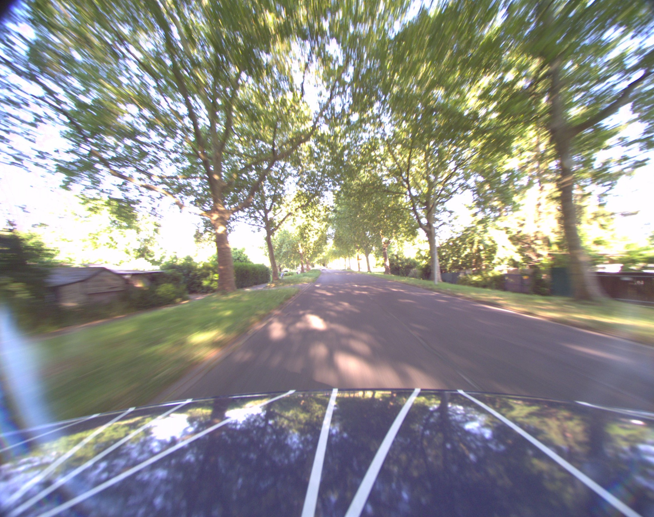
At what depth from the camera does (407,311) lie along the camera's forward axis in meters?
8.38

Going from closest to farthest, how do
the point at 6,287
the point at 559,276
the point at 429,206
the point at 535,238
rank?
the point at 6,287
the point at 559,276
the point at 429,206
the point at 535,238

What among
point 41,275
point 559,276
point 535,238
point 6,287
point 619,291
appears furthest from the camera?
point 535,238

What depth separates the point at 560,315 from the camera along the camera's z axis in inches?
253

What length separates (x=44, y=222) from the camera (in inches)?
390

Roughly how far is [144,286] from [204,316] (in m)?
9.34

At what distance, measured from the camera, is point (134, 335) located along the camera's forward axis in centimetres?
535

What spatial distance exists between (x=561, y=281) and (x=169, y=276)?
25.6 m

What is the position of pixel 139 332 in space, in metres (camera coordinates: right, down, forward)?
(-4.38, 1.75, 5.82)

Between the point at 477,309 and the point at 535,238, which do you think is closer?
the point at 477,309

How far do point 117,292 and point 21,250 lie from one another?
526 cm

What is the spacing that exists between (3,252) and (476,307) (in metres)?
16.1

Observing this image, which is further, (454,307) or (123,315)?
(123,315)

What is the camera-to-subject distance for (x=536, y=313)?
22.3 feet

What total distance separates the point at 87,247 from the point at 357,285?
166ft

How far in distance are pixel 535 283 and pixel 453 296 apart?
10065 mm

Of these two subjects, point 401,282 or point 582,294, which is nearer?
point 582,294

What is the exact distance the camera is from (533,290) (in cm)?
1663

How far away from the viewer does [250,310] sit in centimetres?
867

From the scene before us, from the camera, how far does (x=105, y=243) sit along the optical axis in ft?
165

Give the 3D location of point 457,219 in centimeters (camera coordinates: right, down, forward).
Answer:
(1091, -326, 2005)

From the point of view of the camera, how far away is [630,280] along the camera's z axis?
37.1 ft

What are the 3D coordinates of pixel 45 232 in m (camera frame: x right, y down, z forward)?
(-11.01, -1.02, 10.01)
